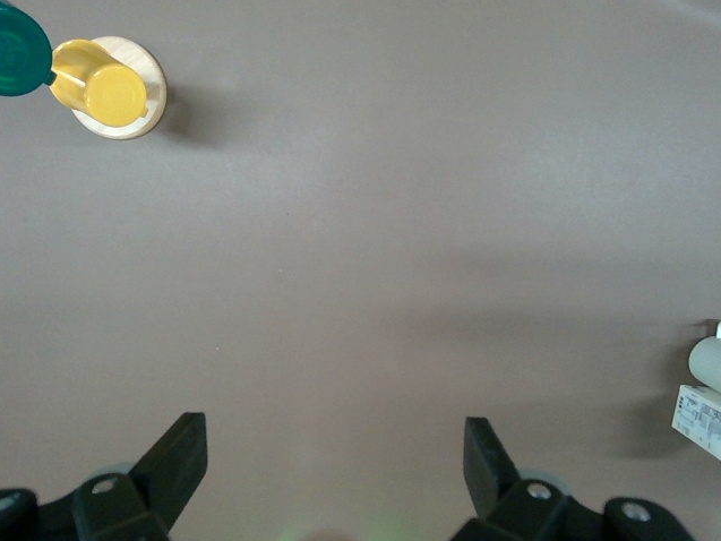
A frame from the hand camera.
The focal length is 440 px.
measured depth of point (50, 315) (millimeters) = 650
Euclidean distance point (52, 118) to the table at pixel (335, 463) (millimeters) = 649
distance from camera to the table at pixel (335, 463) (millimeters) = 689
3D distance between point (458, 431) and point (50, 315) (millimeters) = 644
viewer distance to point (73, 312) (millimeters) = 650
